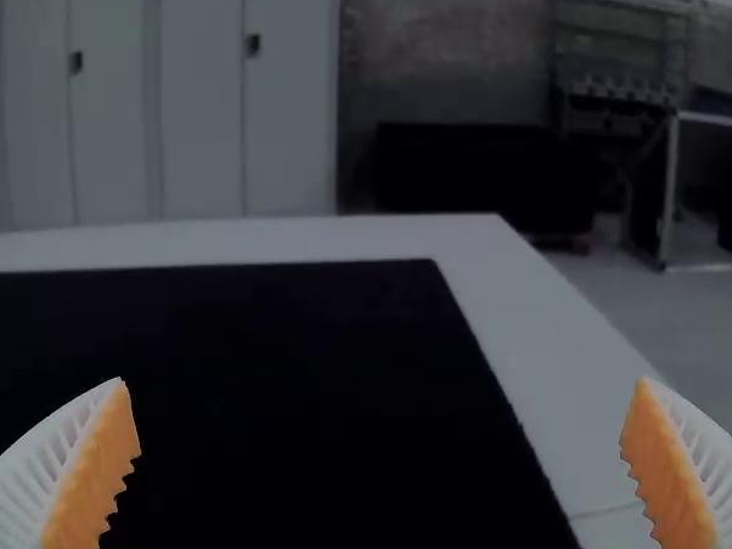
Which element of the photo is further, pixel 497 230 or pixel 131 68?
pixel 131 68

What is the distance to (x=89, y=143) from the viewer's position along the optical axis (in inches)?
135.99

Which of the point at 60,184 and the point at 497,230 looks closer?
the point at 497,230

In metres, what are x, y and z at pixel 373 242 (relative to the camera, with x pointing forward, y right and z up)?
(1.019, 0.012, 0.049)

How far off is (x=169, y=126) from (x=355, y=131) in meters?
1.214

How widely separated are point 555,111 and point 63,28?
10.091 feet

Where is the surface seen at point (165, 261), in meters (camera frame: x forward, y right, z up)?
(0.927, -0.286, 0.019)

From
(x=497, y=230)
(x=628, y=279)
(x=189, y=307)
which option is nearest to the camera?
(x=189, y=307)

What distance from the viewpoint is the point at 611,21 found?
3945mm

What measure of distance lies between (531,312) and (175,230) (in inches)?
23.72

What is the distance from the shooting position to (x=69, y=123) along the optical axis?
3391mm

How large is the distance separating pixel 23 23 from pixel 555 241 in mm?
3293

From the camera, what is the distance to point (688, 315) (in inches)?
105.16

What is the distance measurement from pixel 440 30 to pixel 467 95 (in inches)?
18.10

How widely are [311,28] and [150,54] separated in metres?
0.890

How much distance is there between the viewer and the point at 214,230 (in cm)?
107.1

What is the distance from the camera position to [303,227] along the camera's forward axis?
1089 millimetres

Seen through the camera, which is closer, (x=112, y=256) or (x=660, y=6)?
(x=112, y=256)

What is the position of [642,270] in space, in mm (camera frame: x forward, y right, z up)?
(3202, 1420, 29)

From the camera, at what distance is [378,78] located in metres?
4.027

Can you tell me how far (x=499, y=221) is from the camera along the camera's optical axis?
115.3 centimetres

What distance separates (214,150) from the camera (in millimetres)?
3548

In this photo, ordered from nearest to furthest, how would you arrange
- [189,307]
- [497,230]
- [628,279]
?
[189,307]
[497,230]
[628,279]
